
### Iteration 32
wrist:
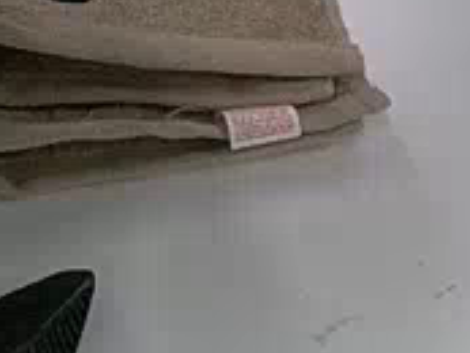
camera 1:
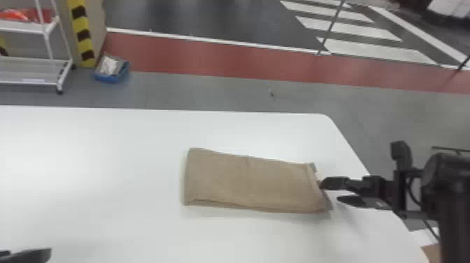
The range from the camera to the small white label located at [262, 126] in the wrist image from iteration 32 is 22 centimetres.

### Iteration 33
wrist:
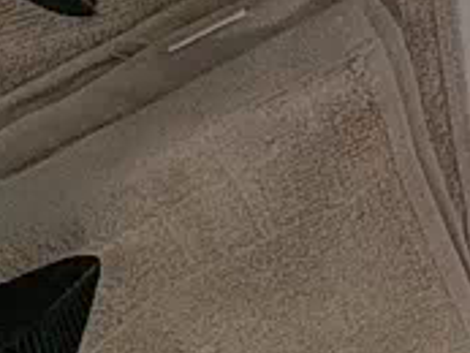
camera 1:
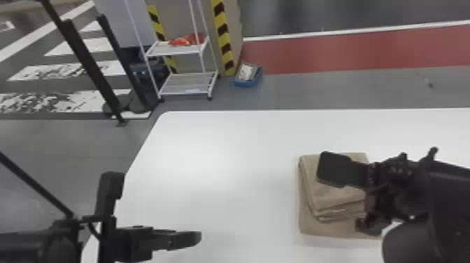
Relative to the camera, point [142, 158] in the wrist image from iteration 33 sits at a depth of 22 centimetres.
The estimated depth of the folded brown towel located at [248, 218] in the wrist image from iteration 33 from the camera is 23 centimetres.
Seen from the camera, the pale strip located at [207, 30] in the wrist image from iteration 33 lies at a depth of 21 centimetres.
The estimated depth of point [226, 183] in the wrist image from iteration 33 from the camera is 22 centimetres.
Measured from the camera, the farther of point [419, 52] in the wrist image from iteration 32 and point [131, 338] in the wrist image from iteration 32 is point [419, 52] in the wrist image from iteration 32.
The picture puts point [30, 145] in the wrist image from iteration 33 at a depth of 23 centimetres.
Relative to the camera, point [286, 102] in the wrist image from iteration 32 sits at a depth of 23 centimetres.
